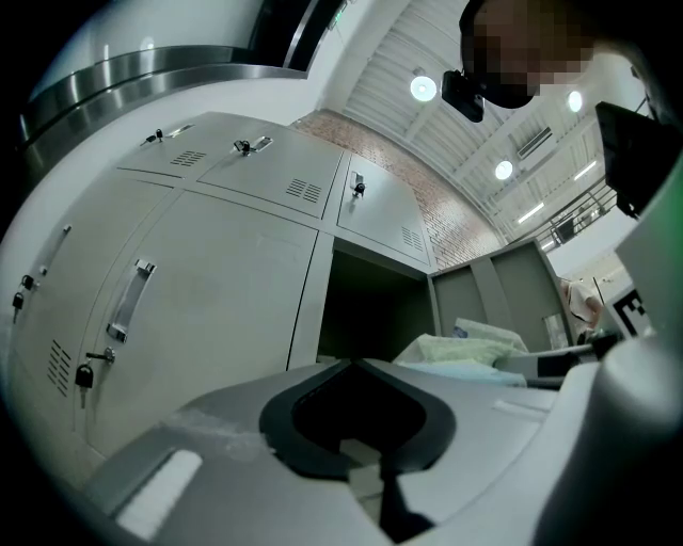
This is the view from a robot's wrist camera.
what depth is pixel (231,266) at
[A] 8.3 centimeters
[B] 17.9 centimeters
B
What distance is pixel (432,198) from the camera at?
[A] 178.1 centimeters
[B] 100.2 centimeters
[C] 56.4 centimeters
A
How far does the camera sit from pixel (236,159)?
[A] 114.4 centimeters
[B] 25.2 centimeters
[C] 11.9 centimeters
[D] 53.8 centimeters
B
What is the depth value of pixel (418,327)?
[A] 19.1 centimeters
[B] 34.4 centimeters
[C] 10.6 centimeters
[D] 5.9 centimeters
B
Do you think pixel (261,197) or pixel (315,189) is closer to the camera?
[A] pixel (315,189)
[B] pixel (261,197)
B
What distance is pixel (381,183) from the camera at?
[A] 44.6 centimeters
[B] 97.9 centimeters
A
